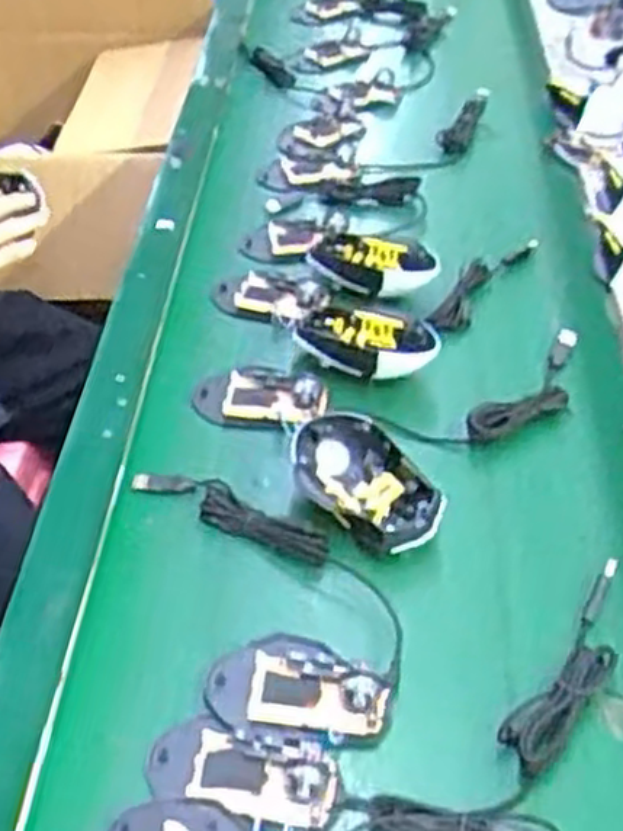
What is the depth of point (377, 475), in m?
0.714
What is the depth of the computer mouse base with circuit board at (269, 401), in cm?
82.0
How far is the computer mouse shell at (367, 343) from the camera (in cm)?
84.7
